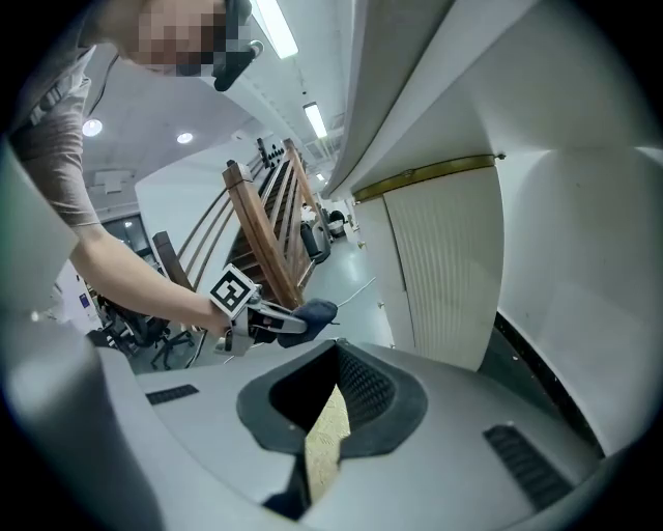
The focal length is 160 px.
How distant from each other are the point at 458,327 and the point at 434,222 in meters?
0.27

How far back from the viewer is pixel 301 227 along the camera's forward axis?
2233 mm

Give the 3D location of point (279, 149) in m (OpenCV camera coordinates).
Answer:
(-1.771, -3.605, 4.012)

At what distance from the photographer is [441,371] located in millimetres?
61

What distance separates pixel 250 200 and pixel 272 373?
1.15 meters

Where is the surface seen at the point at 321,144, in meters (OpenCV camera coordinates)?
(-0.340, -2.725, 2.970)

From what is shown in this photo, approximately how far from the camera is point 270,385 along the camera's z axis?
57 mm

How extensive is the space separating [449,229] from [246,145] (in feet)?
15.66

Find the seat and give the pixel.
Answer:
[329, 447]

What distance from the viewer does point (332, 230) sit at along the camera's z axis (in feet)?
12.22

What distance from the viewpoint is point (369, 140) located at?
0.10 metres

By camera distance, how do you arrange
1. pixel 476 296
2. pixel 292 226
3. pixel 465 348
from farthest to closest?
pixel 292 226 → pixel 465 348 → pixel 476 296

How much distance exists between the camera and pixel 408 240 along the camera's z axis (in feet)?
0.97

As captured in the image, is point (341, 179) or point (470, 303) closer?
point (341, 179)

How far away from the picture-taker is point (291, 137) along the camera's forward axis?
2.31m

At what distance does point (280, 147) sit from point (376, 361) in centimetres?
566.7

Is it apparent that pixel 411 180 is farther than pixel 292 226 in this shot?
No

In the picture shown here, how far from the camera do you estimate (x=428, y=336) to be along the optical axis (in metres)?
0.38
